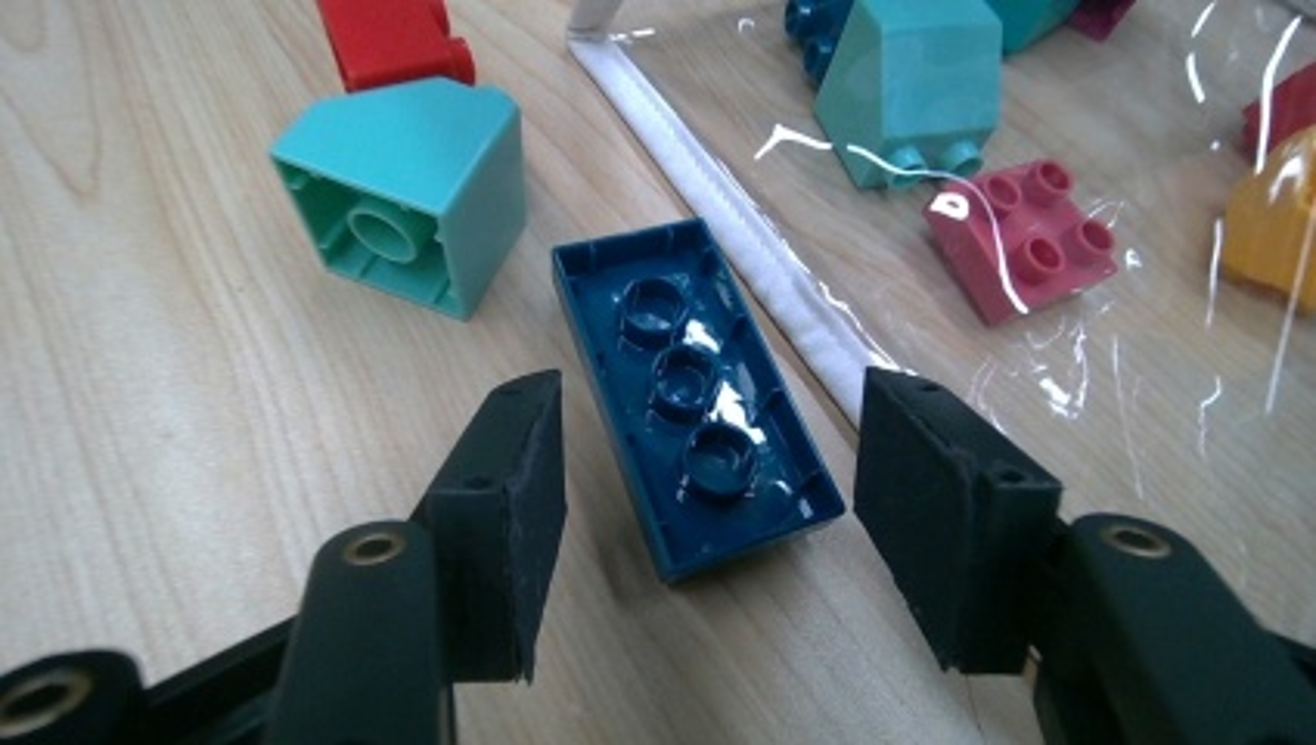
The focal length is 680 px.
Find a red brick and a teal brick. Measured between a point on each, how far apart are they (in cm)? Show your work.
Red brick: pixel (389, 38), depth ~ 12.5 cm
Teal brick: pixel (408, 194), depth ~ 10.8 cm
Gap across the image ~ 3.5 cm
Depth gap = 12.5 - 10.8 = 1.7 cm
Straight-line distance = sqrt(gap across the image**2 + depth gap**2) = sqrt(3.5**2 + 1.7**2) = 3.9 cm
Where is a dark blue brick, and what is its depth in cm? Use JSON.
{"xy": [696, 420], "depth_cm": 11.9}
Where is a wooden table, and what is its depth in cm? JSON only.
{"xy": [172, 405], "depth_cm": 11.8}
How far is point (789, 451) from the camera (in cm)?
11.3
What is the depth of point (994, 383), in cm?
14.1
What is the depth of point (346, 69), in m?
0.12
